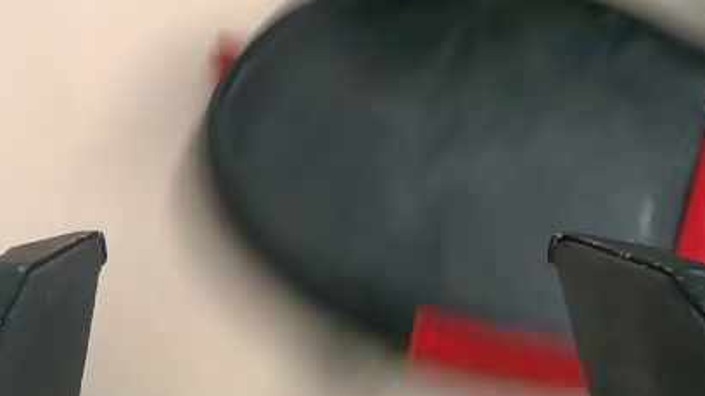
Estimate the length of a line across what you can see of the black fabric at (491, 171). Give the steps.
Actual size ≈ 14.1 cm
Endpoints: (212, 97), (678, 222)
Size in the image = √((678 − 212)² + (222 − 97)²) = 482 px
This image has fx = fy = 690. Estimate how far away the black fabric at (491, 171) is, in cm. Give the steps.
Depth = focal length × actual size ÷ size in the image = 690 × 14.1 ÷ 482 = 20.2 cm
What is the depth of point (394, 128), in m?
0.212
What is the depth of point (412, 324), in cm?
17.0
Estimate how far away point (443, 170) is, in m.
0.200
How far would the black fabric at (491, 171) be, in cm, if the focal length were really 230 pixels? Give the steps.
Depth = focal length × actual size ÷ size in the image = 230 × 14.1 ÷ 482 = 6.7 cm
